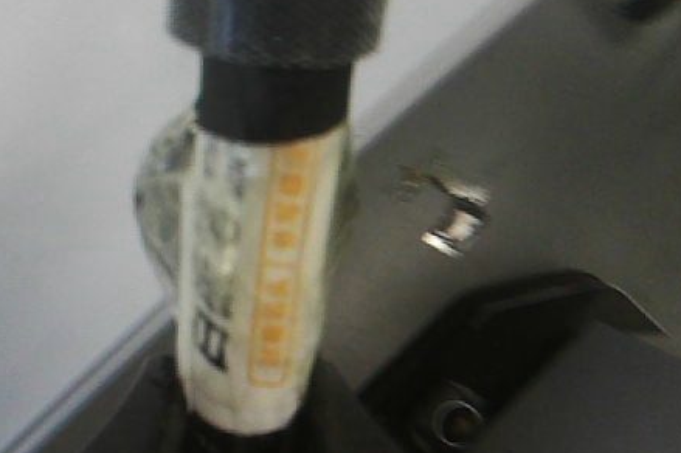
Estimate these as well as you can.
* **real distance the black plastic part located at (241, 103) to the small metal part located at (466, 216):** 98 cm
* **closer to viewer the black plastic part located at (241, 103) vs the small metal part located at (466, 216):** The black plastic part
